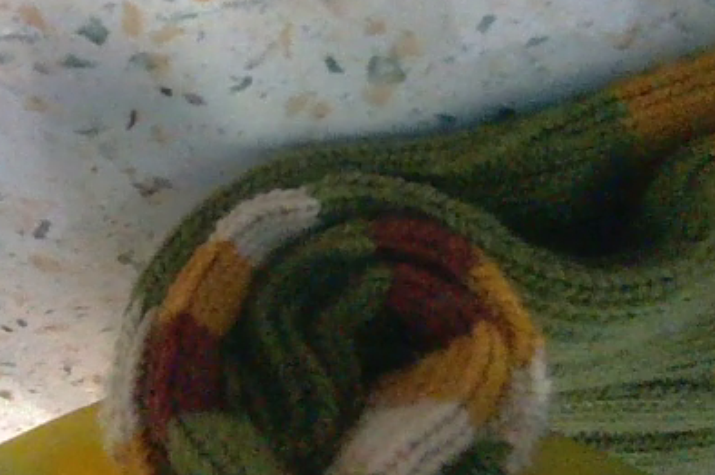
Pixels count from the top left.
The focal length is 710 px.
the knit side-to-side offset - 0.033 m right
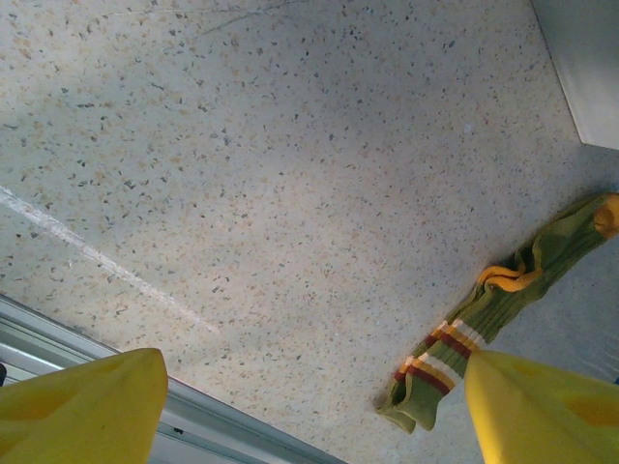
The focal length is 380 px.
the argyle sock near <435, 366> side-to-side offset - 0.119 m right
